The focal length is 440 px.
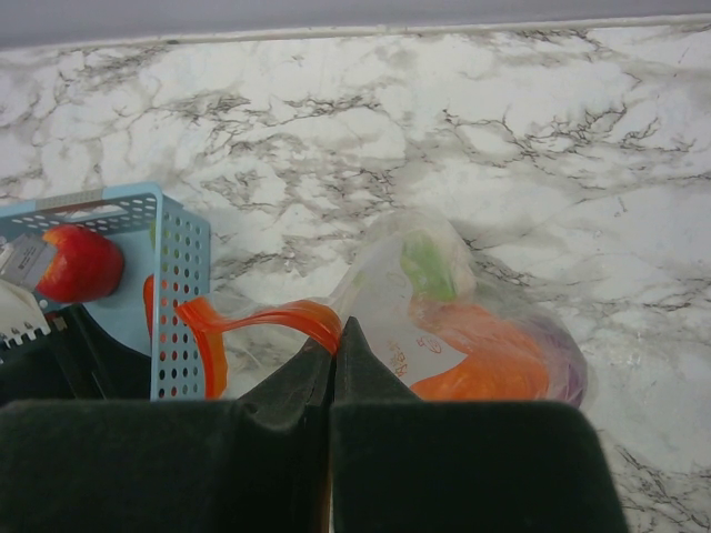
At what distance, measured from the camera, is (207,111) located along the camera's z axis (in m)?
0.474

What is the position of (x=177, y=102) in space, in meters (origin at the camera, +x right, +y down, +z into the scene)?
(-0.204, -0.187, 0.488)

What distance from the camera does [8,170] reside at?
546 mm

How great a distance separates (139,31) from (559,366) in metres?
0.577

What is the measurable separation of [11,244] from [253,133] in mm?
235

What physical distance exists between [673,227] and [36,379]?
1.574ft

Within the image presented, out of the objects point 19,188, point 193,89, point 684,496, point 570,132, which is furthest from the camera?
point 19,188

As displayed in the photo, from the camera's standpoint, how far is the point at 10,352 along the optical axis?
0.303 meters

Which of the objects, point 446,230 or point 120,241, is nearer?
point 446,230

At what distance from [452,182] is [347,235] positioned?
10.6 centimetres

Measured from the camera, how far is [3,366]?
292 millimetres

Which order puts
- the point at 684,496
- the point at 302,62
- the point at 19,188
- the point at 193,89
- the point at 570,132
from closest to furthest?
the point at 684,496, the point at 570,132, the point at 302,62, the point at 193,89, the point at 19,188

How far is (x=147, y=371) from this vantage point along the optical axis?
37.1cm

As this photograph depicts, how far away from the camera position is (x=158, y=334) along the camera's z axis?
348 millimetres

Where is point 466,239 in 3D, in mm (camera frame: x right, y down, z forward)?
(92, -25, 374)

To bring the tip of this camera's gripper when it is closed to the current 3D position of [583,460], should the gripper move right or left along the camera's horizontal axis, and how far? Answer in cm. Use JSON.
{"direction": "right", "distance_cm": 2.2}

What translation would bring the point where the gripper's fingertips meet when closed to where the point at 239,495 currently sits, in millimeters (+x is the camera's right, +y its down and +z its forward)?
(-5, 1, -110)

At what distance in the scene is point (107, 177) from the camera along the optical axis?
499mm

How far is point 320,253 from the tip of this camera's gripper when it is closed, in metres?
0.264

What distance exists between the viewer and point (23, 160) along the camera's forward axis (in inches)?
21.33

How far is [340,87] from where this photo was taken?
1.419ft

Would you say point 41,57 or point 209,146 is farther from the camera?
point 41,57

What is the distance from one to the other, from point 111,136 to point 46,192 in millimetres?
110

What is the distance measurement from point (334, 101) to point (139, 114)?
241mm

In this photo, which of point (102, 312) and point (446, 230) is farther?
point (102, 312)

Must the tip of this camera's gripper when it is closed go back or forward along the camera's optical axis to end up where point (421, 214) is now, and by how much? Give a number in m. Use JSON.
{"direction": "forward", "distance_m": 0.239}

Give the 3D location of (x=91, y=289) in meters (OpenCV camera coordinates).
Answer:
(-0.262, 0.020, 0.424)
